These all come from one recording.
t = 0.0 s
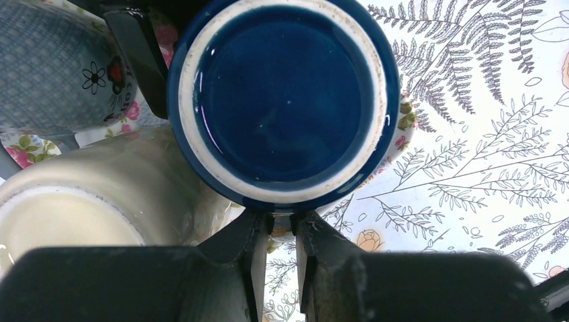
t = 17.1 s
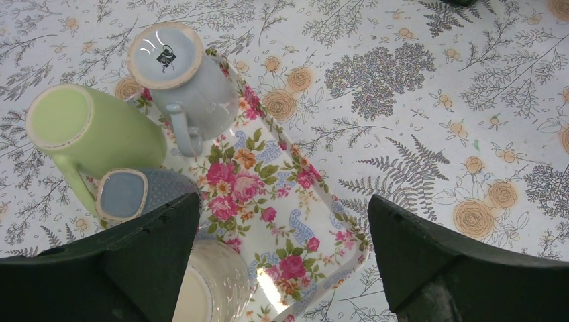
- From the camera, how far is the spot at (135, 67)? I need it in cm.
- 24.2 cm.
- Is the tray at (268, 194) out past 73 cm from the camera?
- No.
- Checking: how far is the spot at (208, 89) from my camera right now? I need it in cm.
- 26.6 cm.
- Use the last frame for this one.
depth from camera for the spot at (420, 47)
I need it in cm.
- 34.1 cm.
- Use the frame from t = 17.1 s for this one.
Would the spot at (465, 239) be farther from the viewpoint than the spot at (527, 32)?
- No.
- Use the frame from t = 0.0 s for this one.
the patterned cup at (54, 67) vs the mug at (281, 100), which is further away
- The patterned cup.
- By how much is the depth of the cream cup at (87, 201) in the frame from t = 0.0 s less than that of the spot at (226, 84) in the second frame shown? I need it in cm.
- 19.0 cm.
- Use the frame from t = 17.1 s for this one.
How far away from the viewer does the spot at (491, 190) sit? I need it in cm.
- 29.7 cm.
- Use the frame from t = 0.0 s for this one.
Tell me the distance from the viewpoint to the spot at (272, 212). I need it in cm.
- 10.9 cm.
